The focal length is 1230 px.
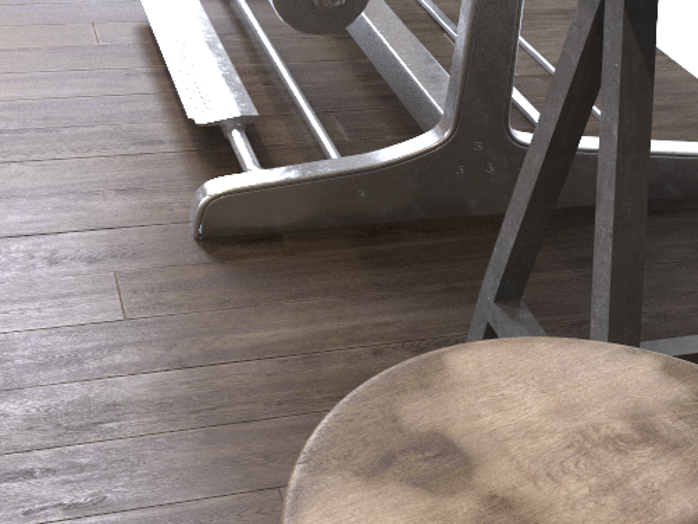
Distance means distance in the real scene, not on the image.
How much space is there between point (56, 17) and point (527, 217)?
143 cm

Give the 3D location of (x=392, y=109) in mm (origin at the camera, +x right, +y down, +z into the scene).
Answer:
(77, -268, 2146)

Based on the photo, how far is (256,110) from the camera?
191cm

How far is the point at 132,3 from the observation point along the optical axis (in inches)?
97.1

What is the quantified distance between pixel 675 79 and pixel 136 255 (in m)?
1.19

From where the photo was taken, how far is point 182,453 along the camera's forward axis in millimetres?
1361

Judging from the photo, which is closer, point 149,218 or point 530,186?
point 530,186

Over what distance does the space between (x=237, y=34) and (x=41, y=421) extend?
1174 millimetres

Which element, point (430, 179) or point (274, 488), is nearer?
point (274, 488)

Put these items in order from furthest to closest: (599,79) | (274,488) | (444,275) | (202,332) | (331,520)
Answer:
(444,275) > (202,332) > (274,488) > (599,79) > (331,520)

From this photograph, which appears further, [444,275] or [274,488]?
[444,275]

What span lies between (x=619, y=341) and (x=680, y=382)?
0.42 m

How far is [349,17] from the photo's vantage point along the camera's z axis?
5.63 feet

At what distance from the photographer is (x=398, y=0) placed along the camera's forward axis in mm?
2608

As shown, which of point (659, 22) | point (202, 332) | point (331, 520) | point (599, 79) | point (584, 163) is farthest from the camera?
point (659, 22)

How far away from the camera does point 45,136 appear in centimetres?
195

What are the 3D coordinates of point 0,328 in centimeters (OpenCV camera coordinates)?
(-43, 8, 152)

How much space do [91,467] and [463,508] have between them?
2.72ft

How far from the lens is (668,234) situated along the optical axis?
185cm

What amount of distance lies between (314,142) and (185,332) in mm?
565

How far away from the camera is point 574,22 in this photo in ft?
3.53

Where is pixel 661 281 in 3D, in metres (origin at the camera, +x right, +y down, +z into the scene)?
(0.44, 0.03, 1.73)

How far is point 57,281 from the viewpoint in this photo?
5.30 feet
